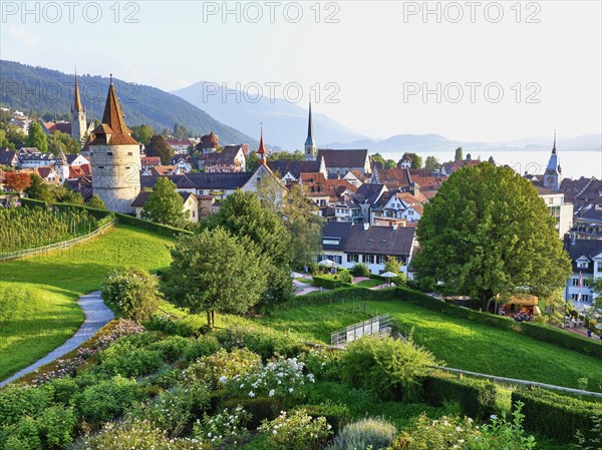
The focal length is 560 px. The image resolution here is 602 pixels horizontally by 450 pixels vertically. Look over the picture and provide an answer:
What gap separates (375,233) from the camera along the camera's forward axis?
5762cm

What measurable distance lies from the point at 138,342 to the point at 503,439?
14.3 metres

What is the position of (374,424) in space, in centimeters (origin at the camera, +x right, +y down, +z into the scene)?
(150, 407, 1141)

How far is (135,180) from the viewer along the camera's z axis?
61688 millimetres

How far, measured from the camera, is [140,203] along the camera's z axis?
6075 centimetres

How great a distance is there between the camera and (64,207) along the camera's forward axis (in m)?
54.0

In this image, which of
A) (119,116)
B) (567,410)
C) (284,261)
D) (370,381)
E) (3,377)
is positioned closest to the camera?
(567,410)

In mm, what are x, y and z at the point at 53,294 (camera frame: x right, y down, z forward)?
(-12953, 3626, 29312)

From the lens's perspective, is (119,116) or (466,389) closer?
(466,389)

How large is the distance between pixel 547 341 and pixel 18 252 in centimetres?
3462

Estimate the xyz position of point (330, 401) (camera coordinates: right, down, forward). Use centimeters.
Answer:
(72, 431, 1366)

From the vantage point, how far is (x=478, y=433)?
10.6m

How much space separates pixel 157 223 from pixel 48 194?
53.7 feet

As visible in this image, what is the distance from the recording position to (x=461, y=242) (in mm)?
33750

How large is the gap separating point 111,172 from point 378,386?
2009 inches

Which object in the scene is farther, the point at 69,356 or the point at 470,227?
the point at 470,227

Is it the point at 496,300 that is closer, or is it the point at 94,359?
the point at 94,359

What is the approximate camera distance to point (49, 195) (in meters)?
59.5

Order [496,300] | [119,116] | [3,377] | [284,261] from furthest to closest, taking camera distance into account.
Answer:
[119,116] → [496,300] → [284,261] → [3,377]

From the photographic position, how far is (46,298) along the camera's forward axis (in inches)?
1105

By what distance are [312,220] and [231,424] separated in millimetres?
36669

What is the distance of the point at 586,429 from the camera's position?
11305mm

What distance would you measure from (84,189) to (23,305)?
48244 millimetres
